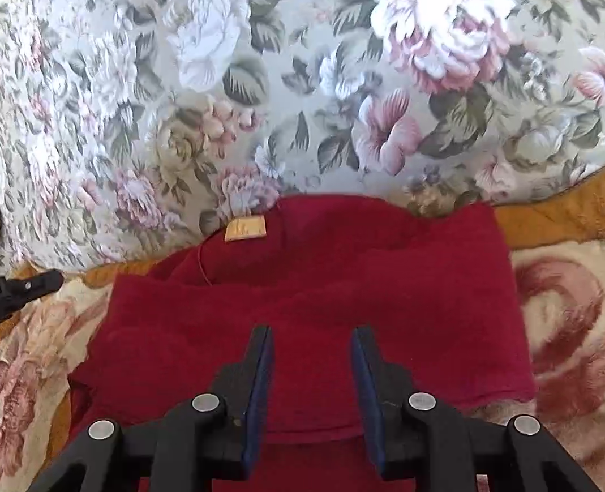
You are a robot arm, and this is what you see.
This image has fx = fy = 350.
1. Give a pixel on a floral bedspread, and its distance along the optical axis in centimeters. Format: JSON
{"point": [304, 44], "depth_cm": 27.0}
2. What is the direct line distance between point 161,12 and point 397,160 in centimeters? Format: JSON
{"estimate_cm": 29.9}
